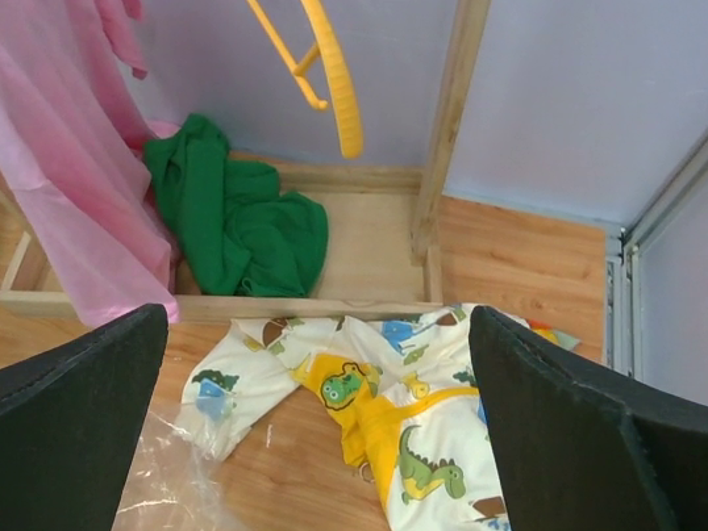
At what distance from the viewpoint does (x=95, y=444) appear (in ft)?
0.35

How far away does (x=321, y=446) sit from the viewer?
60.0 cm

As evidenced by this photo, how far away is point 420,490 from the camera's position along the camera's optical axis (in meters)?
0.51

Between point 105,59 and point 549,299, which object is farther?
point 549,299

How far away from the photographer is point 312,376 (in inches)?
24.42

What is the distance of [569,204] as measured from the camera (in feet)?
2.53

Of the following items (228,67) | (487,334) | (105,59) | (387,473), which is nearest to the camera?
(487,334)

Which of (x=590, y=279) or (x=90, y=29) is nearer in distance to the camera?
(x=90, y=29)

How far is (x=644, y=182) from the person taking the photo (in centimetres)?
70.7

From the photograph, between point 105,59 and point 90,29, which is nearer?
point 90,29

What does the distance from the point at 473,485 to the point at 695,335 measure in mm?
312

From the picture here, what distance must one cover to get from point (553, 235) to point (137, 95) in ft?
2.21

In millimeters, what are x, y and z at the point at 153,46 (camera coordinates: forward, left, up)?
(698, 282, 308)

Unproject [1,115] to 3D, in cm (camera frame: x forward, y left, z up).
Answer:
(29.9, 21.4, 9.1)

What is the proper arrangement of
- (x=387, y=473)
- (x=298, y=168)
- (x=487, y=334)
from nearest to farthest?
(x=487, y=334) < (x=387, y=473) < (x=298, y=168)

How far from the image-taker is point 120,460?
118 millimetres

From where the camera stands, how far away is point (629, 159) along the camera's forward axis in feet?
2.23

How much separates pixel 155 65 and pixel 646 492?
801 mm

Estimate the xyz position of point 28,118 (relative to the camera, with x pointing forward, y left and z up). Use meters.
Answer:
(0.320, 0.211, 0.095)

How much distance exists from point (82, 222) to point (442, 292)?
471mm

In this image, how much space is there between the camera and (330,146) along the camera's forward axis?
787 millimetres

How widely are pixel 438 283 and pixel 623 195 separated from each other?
0.31 m

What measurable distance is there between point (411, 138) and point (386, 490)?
468 millimetres
